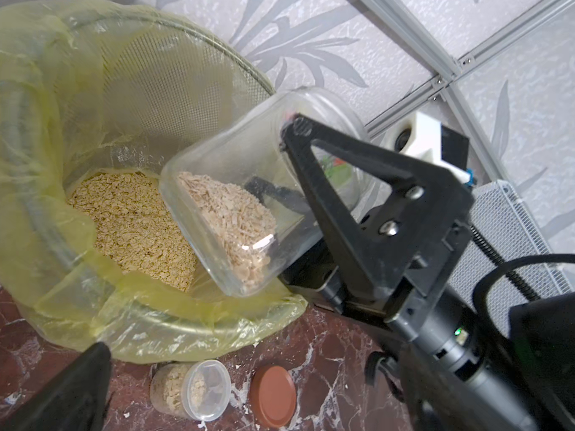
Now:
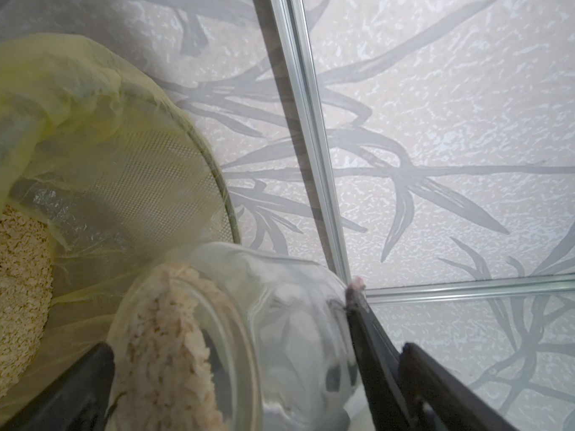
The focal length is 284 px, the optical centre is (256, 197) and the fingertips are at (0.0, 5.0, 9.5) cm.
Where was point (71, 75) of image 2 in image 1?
[12, 42]
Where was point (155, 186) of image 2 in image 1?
[178, 92]
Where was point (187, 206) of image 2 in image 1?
[210, 90]
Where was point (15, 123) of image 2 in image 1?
[9, 101]
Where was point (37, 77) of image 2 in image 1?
out of view
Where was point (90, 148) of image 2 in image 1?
[105, 94]
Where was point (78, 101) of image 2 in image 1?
[37, 59]
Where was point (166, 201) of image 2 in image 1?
[194, 98]
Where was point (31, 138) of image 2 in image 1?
[30, 105]
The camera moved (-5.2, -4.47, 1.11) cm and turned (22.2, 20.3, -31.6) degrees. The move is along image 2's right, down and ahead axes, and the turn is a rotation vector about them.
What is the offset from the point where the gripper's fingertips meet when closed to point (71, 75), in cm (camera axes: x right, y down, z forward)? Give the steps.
Match in image 1: (12, 42)
Lens distortion: small, but non-square pixels can throw off triangulation
Estimated depth ~ 13.2 cm
Right of the camera ~ -8.6 cm
Down from the camera ~ -5.3 cm
Offset = (right, down, depth) - fingertips = (-8.6, -5.3, 13.2) - (0.0, 5.0, 9.5) = (-8.6, -10.3, 3.7) cm
Between the fingers? no
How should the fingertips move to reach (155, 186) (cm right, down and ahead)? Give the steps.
Match in image 1: (178, 92)
Lens distortion: small, but non-square pixels can throw off triangulation
Estimated depth ~ 29.7 cm
Right of the camera = (x - centre x) * depth / focal length = (155 - 256) * 29.7 / 284 = -10.6 cm
Down from the camera = (y - centre y) * depth / focal length = (186 - 197) * 29.7 / 284 = -1.2 cm
Offset = (right, down, depth) - fingertips = (-10.6, -1.2, 29.7) - (0.0, 5.0, 9.5) = (-10.6, -6.2, 20.2) cm
Between the fingers? no
